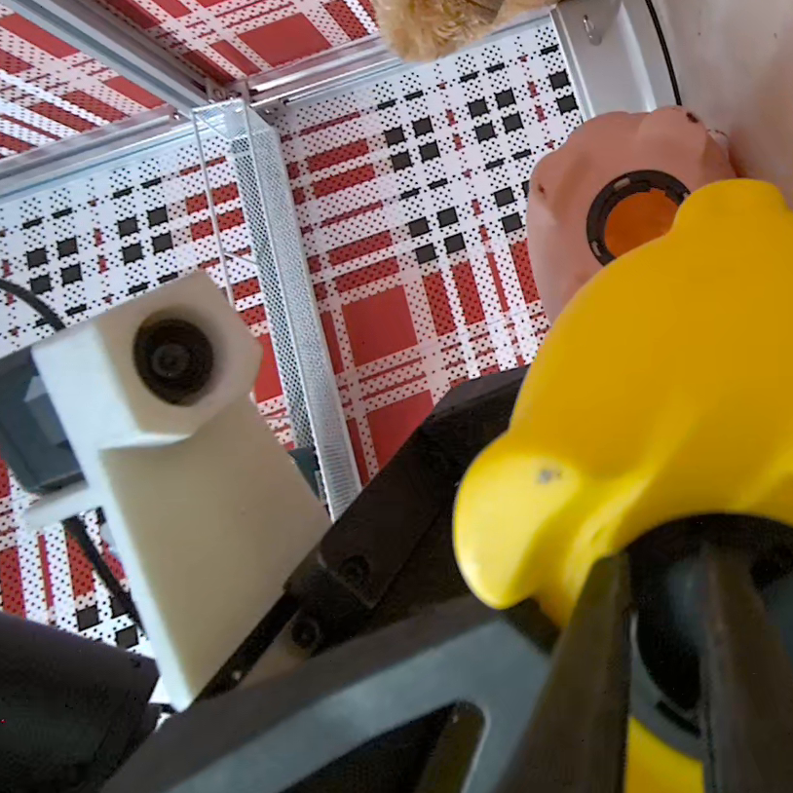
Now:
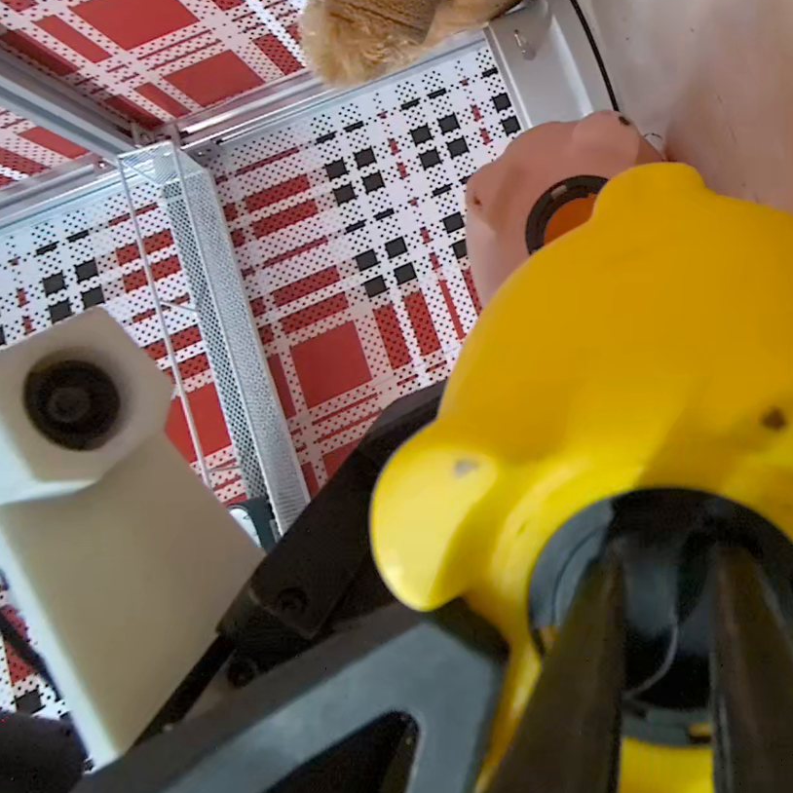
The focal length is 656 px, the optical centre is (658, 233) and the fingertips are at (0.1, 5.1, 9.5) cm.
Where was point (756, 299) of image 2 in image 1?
out of view
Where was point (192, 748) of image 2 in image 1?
[274, 709]
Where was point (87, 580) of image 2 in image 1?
[176, 527]
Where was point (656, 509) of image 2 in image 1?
[728, 533]
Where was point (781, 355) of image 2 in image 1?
out of view
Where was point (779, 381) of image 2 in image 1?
out of view
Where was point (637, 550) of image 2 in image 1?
[706, 571]
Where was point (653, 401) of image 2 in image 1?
[735, 430]
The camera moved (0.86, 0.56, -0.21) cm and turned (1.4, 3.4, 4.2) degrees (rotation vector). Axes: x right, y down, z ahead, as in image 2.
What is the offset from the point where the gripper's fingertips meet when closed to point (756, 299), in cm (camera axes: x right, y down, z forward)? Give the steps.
In image 1: out of view, so can't triangulate
Depth ≈ 10.7 cm
Right of the camera = (x − centre x) × depth ÷ focal length = (756 − 658) × 10.7 ÷ 656 = 1.6 cm
Down from the camera = (y − centre y) × depth ÷ focal length = (299 − 233) × 10.7 ÷ 656 = 1.1 cm
From the fingertips = (right, down, depth) − fingertips = (1.6, 1.1, 10.7) − (0.1, 5.1, 9.5) = (1.5, -4.0, 1.2) cm
Between the fingers? no
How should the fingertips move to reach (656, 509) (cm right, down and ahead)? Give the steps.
In image 1: (728, 533)
Lens distortion: small
Without the rotation = (728, 533) rotated by (-1.4, -3.4, -4.2) degrees = (712, 546)
Disparity in x = 712 − 656 = 56 px
Pixels from centre = 712 − 658 = 54 px
Depth = (focal length × move right − pixels from centre × move ahead) ÷ disparity = (656 × 0.86 − 54 × (-0.21)) ÷ 56 = (564.16 − (-11.34)) ÷ 56 = 575.5 ÷ 56 = 10.3 cm
Right of the camera ≈ 0.0 cm
Down from the camera ≈ 4.0 cm
From the fingertips = (right, down, depth) − fingertips = (0.0, 4.0, 10.3) − (0.1, 5.1, 9.5) = (-0.1, -1.1, 0.8) cm
Between the fingers? maybe
